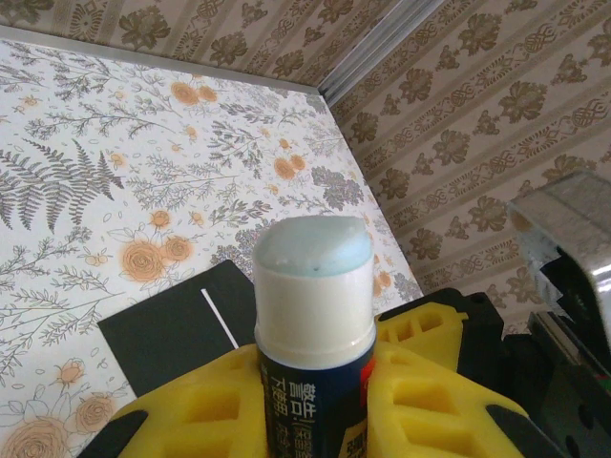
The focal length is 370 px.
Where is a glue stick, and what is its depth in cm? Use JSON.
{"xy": [315, 329], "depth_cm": 6.6}
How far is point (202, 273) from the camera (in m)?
0.419
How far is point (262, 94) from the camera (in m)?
0.647
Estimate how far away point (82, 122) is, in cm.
40.5
